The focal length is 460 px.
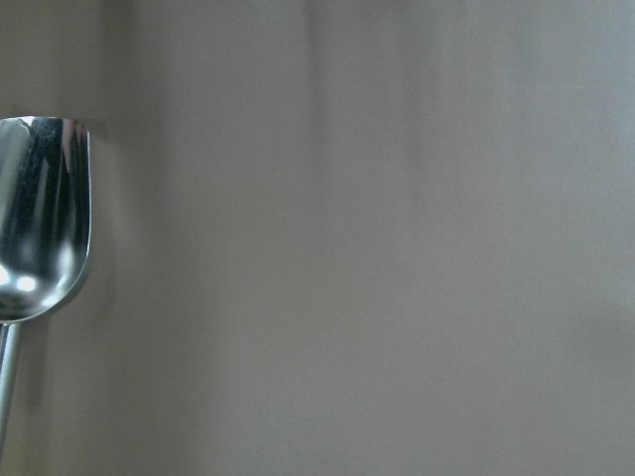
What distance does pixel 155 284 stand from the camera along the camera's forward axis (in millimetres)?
339

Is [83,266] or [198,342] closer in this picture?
[83,266]

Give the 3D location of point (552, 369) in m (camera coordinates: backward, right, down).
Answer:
(-0.345, 0.176, 0.100)

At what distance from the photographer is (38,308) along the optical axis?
0.30 metres

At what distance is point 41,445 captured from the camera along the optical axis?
33.6 centimetres

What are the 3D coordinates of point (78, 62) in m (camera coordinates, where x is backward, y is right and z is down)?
(-0.339, -0.178, -0.129)

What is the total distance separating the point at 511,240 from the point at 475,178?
54 millimetres

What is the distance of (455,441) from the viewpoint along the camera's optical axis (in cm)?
34.3

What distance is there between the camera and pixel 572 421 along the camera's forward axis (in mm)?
345

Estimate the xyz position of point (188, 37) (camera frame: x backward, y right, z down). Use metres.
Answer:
(-0.341, -0.097, -0.148)

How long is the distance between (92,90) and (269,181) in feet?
0.48

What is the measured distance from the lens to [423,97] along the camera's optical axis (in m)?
0.34

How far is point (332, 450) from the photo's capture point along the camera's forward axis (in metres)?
0.34

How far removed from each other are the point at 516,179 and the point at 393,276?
11.8 centimetres

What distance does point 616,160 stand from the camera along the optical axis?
0.35 m

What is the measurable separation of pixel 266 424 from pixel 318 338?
0.07m

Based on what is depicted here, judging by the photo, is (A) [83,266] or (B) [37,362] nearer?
(A) [83,266]

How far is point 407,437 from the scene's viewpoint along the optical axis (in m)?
0.34

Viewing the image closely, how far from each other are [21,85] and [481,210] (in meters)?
0.35

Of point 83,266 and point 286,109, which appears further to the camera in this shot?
point 286,109

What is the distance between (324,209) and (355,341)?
10.1cm
